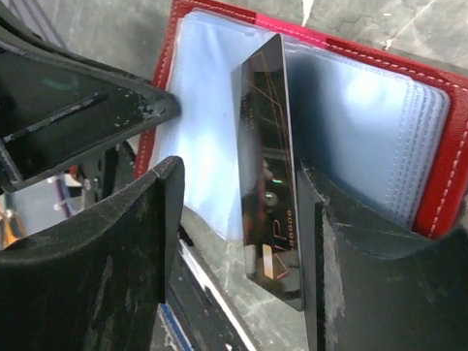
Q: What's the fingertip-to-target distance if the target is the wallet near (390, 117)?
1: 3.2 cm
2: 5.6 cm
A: 2
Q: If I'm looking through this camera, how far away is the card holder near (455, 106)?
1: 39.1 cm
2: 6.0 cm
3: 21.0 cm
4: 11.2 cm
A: 4
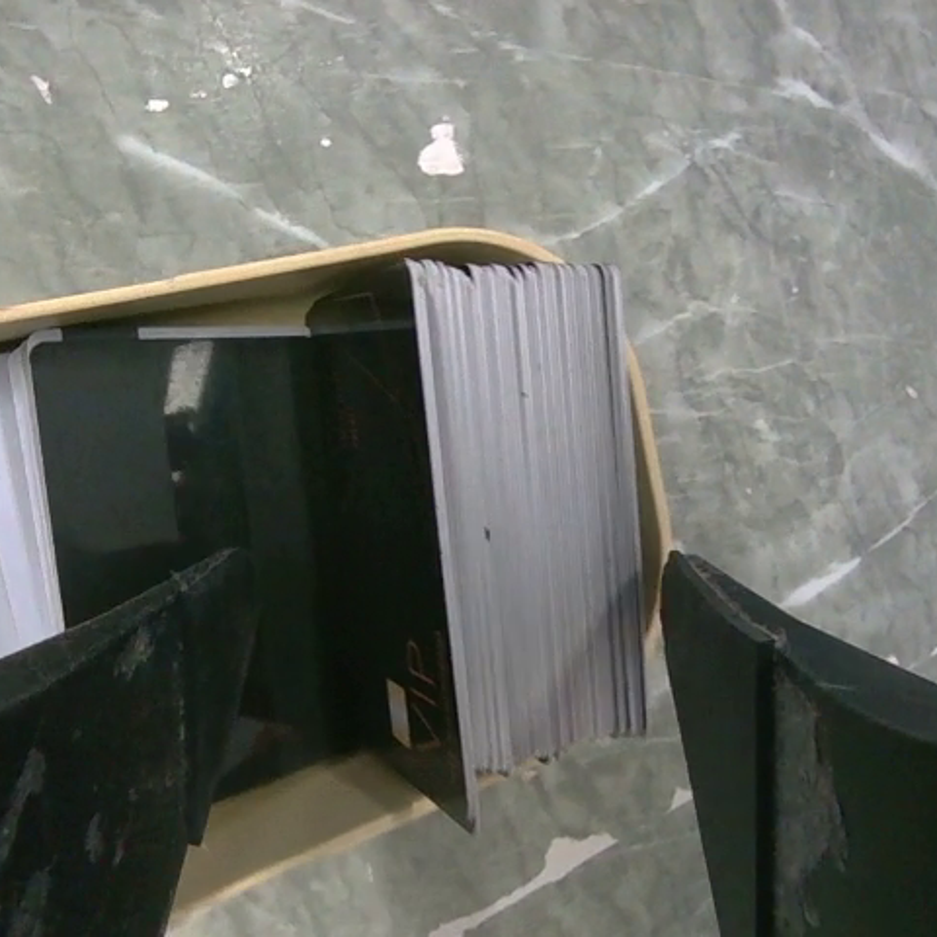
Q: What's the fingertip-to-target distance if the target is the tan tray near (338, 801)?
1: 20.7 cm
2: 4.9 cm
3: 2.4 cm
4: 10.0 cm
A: 2
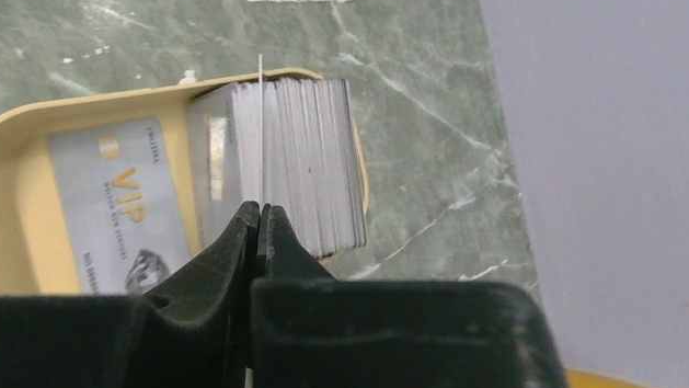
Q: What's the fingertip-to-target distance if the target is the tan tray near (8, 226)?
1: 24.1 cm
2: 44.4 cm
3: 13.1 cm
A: 3
